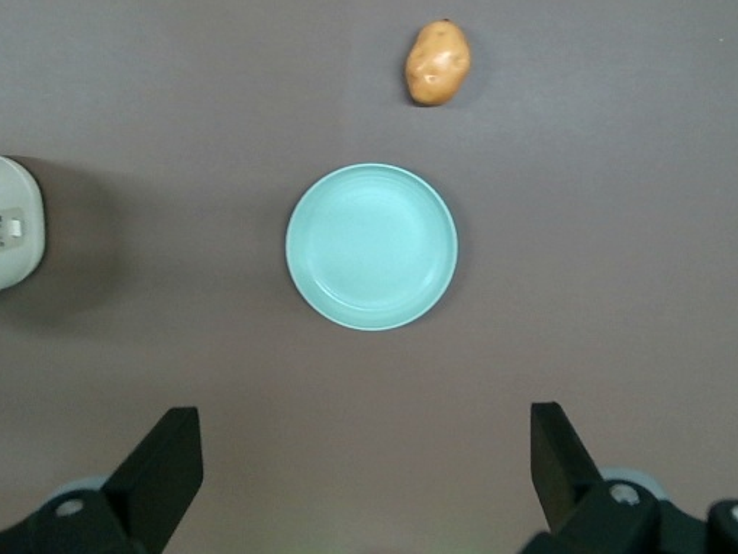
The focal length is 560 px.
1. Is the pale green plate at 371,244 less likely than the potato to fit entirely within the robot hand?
yes
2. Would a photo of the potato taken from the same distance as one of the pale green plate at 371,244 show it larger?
no
